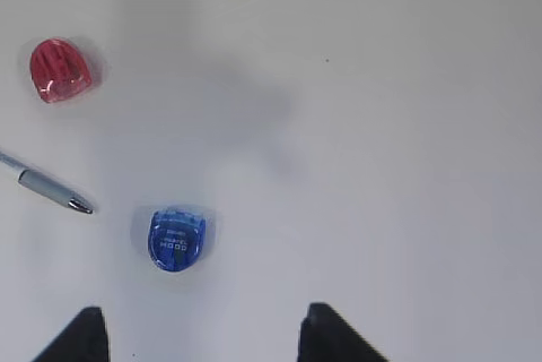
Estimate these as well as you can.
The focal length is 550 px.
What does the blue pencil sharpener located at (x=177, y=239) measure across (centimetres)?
3.8

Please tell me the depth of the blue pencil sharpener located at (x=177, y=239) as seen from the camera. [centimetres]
37.0

